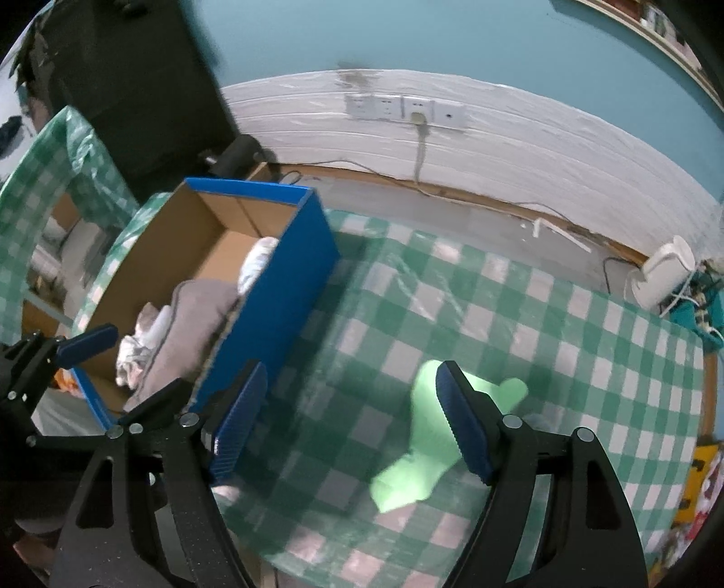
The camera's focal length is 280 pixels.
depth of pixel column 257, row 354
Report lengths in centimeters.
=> 23.4 cm.
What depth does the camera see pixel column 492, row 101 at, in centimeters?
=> 51.2 cm.
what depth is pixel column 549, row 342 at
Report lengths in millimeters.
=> 249 mm.
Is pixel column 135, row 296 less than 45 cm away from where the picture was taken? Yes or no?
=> Yes.
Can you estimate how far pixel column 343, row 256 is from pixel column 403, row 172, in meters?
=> 0.657 m.
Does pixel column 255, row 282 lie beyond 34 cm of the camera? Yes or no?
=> No.
